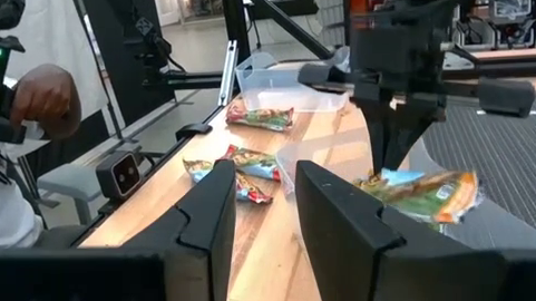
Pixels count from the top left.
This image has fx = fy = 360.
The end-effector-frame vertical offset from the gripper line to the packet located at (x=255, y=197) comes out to 167 millimeters down.
